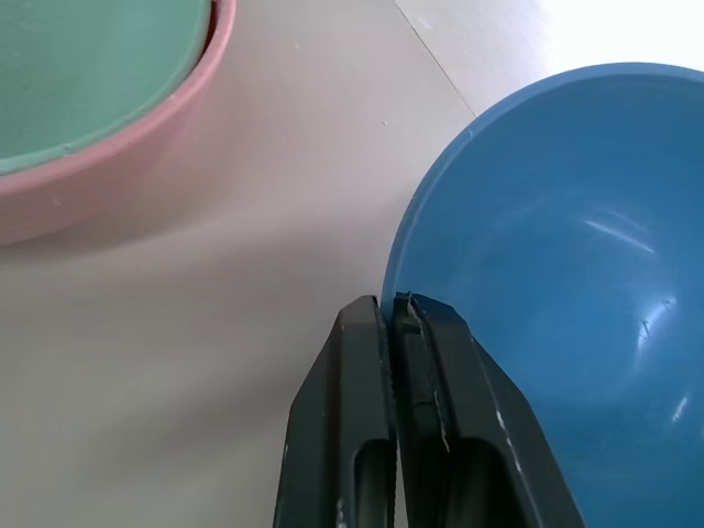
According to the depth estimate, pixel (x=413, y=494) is 7 cm from the camera.
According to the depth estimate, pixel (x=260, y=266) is 15 cm from the camera.
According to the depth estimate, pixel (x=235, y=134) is 17 cm from the camera.
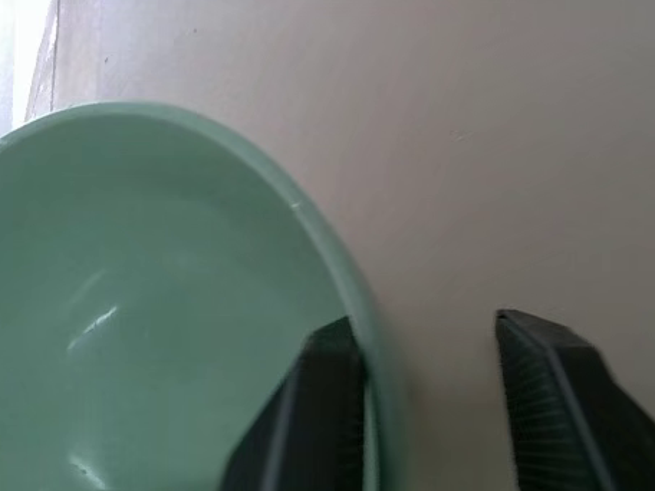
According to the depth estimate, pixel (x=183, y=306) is 14 cm from the camera.
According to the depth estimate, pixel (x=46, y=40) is 26 cm from the camera.
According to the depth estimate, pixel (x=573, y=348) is 7 cm from the camera.
